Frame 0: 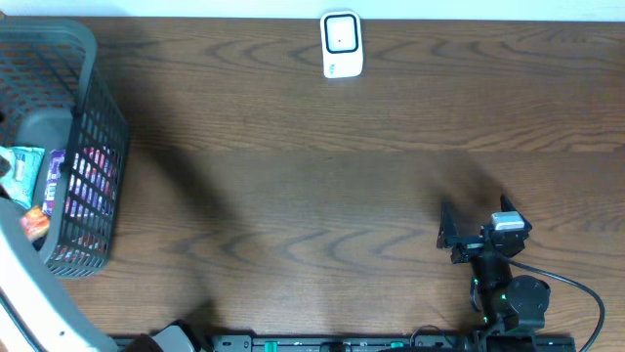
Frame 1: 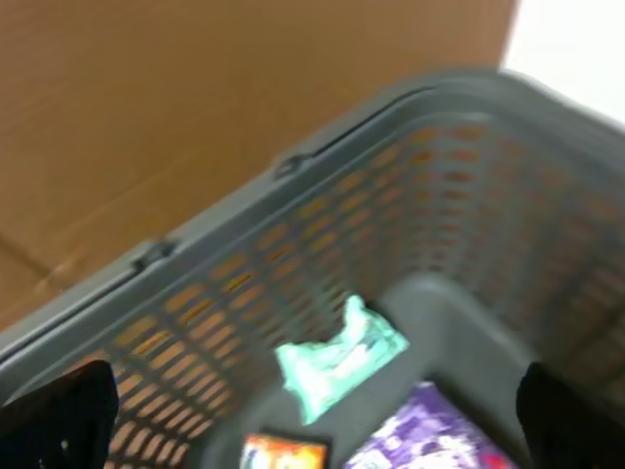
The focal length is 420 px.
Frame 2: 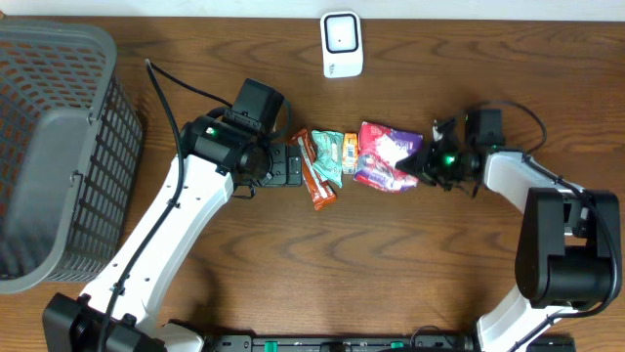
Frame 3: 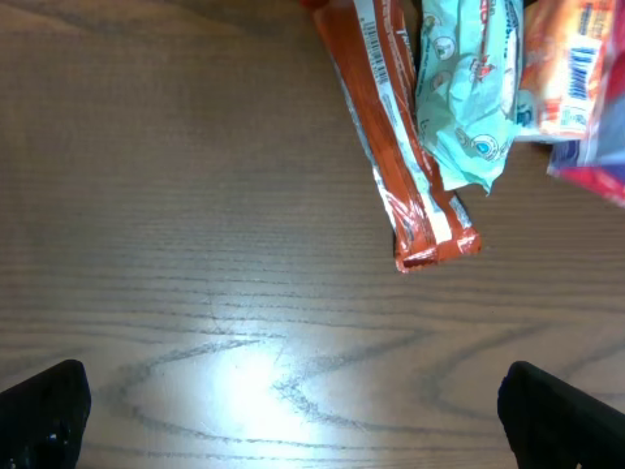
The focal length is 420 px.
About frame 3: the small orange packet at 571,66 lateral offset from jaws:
5.3 in right
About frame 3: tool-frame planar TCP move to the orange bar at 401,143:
2.3 in right, 0.6 in up
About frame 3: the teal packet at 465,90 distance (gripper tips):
7.1 in
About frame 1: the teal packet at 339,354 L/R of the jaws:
right
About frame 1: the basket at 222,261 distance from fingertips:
7.6 in
